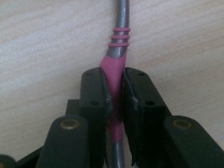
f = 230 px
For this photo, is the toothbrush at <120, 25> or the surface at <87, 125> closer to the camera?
The surface at <87, 125>

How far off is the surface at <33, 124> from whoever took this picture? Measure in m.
Approx. 0.110 m

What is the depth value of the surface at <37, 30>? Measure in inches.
Approx. 4.3 in

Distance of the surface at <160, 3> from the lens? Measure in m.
Approx. 0.116 m

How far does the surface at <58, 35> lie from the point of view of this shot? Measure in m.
Approx. 0.110 m

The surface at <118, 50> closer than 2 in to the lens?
No

